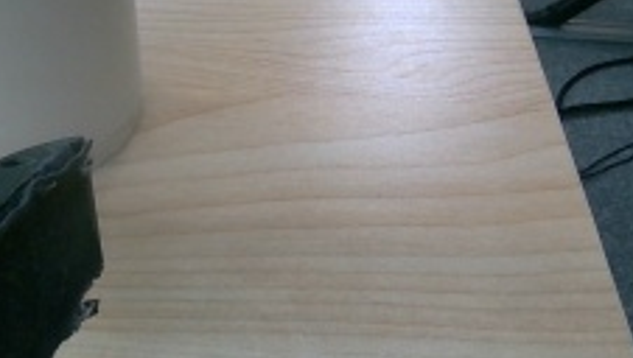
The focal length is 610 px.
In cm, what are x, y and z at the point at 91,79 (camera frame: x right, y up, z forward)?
(-5.7, 2.5, 15.4)

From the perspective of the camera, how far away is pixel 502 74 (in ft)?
0.677

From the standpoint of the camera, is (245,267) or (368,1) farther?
(368,1)

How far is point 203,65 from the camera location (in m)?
0.208

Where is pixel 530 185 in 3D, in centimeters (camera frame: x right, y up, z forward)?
(6.1, -0.2, 17.1)

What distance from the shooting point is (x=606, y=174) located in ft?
3.537

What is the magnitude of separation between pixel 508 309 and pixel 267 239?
0.061 metres

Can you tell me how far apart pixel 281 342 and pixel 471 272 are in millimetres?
49

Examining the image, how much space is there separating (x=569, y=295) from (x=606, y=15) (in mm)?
1506

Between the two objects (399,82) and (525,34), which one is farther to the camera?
(525,34)

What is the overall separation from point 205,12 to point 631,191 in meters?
1.017

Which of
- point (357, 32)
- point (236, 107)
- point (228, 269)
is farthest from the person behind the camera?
point (357, 32)

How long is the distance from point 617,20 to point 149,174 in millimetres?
1515

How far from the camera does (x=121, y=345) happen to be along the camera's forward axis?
13.8 cm

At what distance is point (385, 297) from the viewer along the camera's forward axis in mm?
146

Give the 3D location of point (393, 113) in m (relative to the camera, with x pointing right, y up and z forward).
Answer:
(0.025, 0.021, 0.192)

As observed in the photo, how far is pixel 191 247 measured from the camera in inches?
6.15

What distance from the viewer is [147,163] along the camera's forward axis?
176 millimetres

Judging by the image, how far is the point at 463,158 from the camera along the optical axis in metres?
0.178

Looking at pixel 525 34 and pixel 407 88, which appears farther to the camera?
pixel 525 34

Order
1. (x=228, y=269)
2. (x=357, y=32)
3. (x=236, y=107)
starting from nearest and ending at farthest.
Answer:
1. (x=228, y=269)
2. (x=236, y=107)
3. (x=357, y=32)

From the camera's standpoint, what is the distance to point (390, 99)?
19.6 cm

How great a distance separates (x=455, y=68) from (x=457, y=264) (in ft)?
0.272
